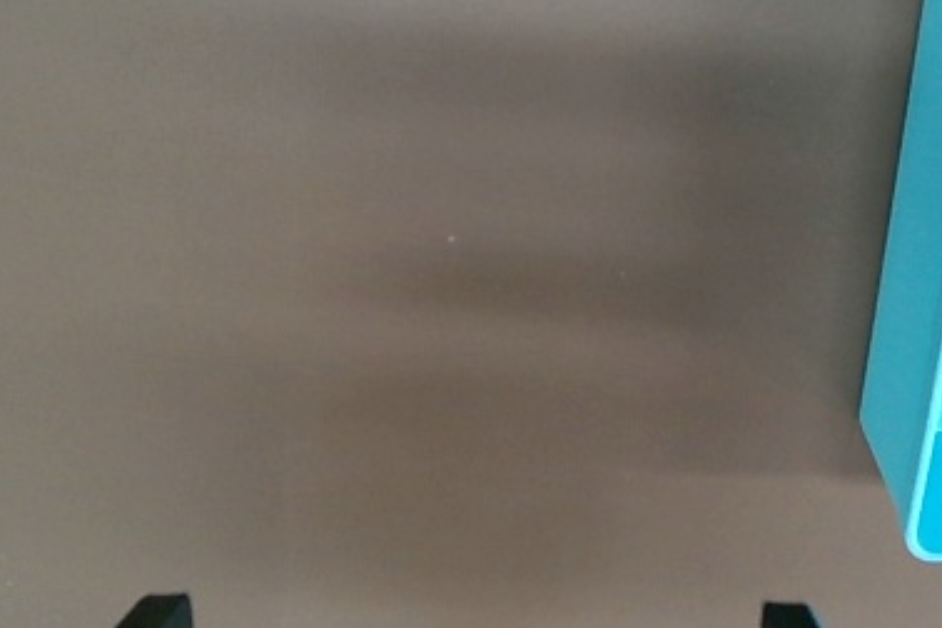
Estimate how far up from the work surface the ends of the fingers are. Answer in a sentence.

To bring its tips level with the work surface, the hand must descend 32 cm.

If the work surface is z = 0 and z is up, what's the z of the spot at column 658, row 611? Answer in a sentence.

Relative to the work surface, the height of the spot at column 658, row 611 is 0 cm.

